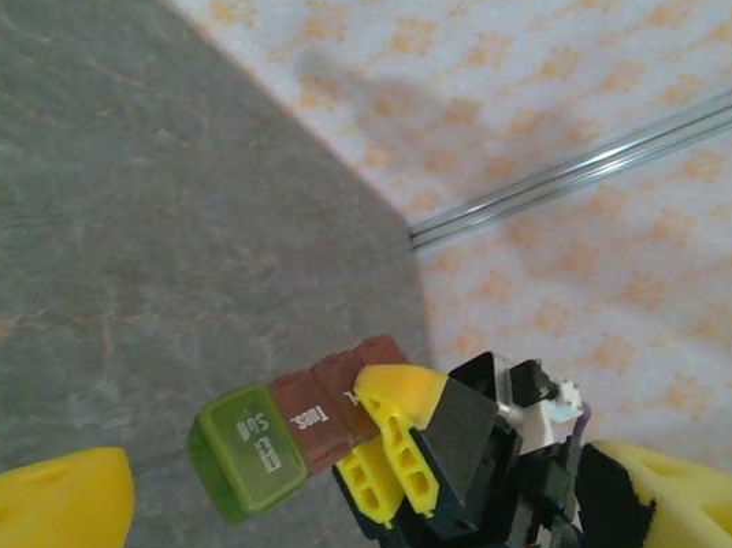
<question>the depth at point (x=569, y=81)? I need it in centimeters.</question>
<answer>66.4</answer>
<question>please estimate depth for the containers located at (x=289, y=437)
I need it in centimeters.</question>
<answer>19.7</answer>
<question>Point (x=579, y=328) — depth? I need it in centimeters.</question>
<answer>74.0</answer>
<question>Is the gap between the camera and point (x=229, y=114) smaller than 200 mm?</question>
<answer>nope</answer>
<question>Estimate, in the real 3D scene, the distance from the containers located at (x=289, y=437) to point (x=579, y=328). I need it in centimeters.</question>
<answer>63.0</answer>
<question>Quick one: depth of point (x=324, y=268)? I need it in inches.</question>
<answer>22.5</answer>
